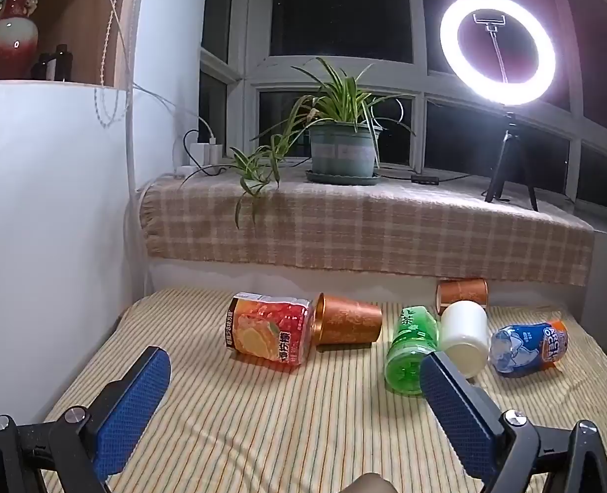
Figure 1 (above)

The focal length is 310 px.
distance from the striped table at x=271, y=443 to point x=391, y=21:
142 cm
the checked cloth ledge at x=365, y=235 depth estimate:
49 cm
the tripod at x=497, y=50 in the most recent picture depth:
44 cm
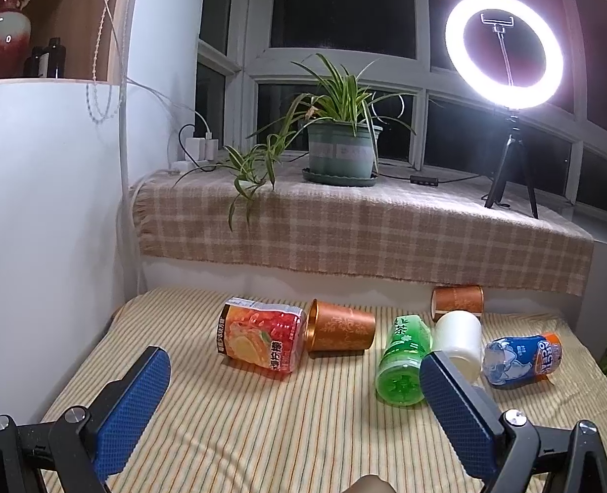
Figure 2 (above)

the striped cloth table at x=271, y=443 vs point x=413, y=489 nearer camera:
point x=413, y=489
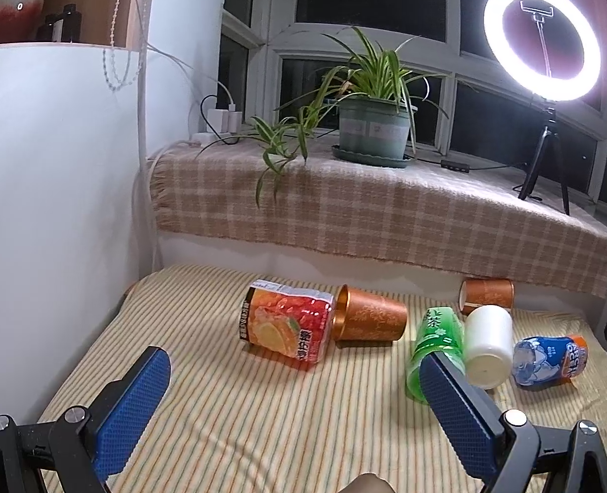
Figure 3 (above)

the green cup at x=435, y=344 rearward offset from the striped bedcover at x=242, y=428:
5 cm
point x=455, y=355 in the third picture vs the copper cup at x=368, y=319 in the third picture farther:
the copper cup at x=368, y=319 in the third picture
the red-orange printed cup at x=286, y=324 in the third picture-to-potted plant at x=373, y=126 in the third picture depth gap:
17 cm
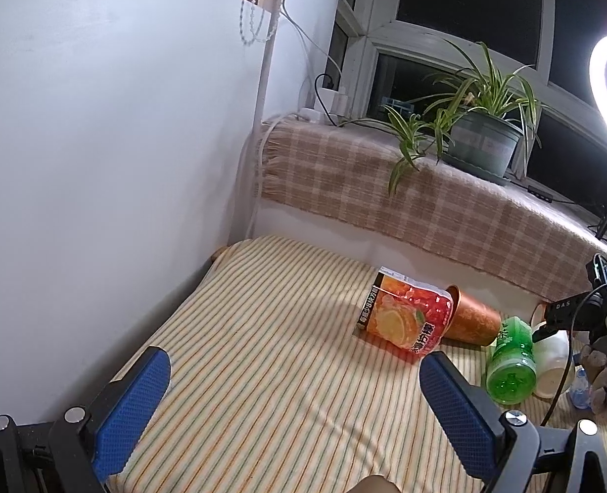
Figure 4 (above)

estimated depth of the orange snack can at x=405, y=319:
31 cm
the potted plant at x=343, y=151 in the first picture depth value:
55 cm
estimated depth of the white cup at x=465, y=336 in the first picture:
32 cm
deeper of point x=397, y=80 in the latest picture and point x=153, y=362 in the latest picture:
point x=397, y=80 in the latest picture
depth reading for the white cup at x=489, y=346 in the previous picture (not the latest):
29 cm
